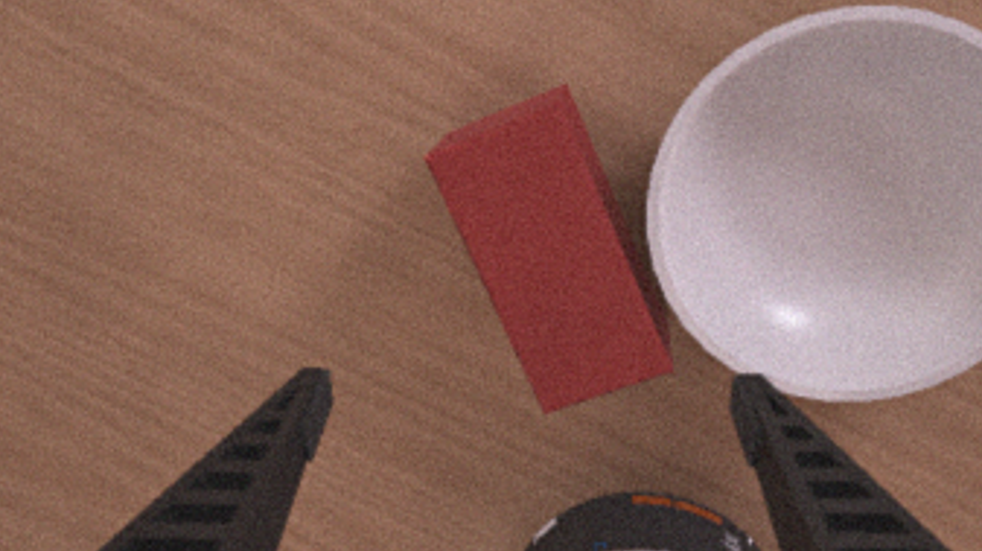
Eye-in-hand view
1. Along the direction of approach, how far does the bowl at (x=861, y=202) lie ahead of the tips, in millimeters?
around 75 mm
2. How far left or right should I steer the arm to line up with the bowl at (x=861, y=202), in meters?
right: 0.089 m
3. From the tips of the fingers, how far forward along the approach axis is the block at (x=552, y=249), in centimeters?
around 5.4 cm
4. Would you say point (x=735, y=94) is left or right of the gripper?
right
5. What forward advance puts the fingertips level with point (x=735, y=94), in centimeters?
around 7.5 cm
